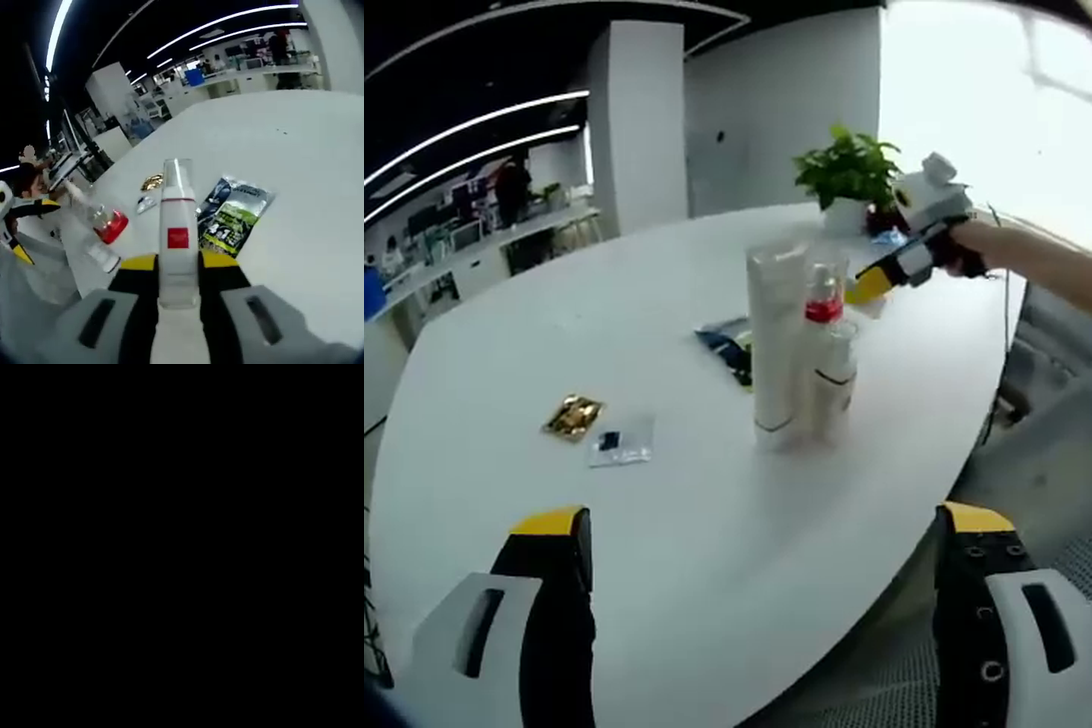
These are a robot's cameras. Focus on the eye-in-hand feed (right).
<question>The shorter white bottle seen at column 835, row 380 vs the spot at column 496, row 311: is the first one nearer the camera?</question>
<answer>Yes.</answer>
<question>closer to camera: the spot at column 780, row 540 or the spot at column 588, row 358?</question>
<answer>spot at column 780, row 540</answer>
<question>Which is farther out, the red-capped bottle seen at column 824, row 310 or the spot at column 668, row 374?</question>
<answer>spot at column 668, row 374</answer>
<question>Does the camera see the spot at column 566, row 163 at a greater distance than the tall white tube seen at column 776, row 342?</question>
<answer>Yes.</answer>
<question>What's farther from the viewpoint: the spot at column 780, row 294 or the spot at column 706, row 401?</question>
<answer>spot at column 706, row 401</answer>
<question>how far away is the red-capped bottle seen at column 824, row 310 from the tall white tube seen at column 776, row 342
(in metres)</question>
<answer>0.053</answer>
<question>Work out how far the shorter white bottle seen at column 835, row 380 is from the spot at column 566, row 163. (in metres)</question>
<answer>5.386</answer>
